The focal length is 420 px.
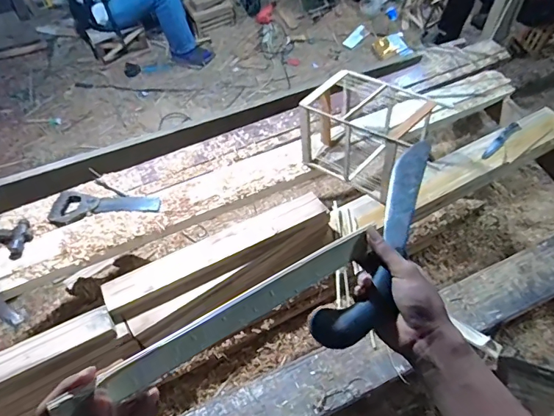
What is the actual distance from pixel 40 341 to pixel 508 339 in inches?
59.15

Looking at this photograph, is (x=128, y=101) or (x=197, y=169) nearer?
(x=197, y=169)

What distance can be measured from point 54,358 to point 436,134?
6.269ft

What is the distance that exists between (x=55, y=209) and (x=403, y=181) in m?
1.07

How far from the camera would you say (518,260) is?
110.8cm

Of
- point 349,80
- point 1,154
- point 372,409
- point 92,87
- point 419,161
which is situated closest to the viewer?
point 419,161

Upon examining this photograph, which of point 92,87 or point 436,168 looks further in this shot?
point 92,87

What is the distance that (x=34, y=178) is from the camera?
1.45m

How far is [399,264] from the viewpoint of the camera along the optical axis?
454 millimetres

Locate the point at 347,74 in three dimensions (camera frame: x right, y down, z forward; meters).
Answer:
(0.209, -0.398, 1.249)

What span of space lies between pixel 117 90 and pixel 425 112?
74.84 inches

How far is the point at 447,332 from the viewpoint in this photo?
419 millimetres

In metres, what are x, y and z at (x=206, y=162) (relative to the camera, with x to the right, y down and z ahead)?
(-0.227, -0.147, 1.340)

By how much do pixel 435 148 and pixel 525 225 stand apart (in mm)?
522

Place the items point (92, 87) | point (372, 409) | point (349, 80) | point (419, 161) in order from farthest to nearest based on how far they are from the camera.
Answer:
point (92, 87), point (372, 409), point (349, 80), point (419, 161)

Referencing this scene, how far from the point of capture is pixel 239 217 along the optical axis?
180.5 cm

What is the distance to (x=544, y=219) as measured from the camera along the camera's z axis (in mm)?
1879

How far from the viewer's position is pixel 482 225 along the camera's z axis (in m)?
1.65

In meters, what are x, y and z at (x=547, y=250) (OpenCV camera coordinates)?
(0.730, 0.116, 1.133)

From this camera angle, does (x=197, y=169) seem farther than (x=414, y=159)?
Yes

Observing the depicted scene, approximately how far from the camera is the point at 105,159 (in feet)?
5.05

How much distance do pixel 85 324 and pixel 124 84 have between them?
2.00 m

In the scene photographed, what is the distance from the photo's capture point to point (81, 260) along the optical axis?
115.6cm
